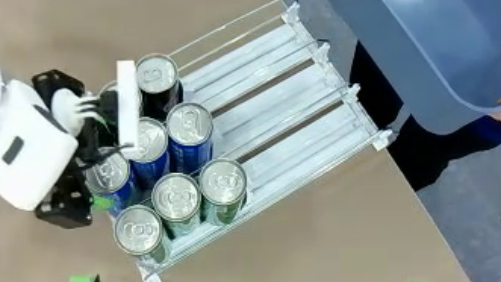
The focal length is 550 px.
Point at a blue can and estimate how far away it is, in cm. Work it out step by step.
Position in the image: (189, 120)
Edges: (170, 138), (211, 138)
Span in the image = 211 - 170 = 41 px
Physical span: about 4.4 cm
Distance from the camera = focal length * physical span / span in the image = 550 * 4.4 / 41 = 59.0 cm
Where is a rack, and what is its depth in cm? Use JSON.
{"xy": [291, 120], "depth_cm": 74.9}
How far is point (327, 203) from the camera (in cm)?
72.1
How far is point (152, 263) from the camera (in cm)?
63.6
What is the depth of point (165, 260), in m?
0.665
